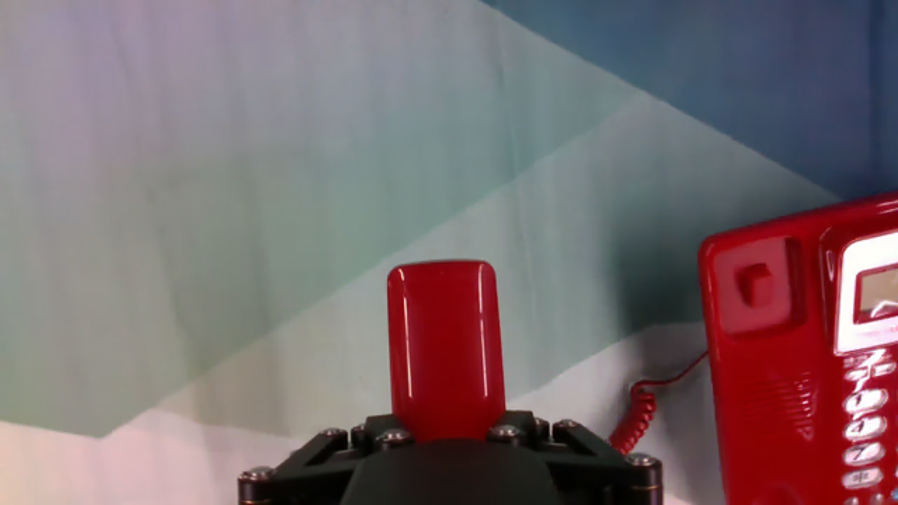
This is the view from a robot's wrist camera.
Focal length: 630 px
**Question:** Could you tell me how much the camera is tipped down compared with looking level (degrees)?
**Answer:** Approx. 81°.

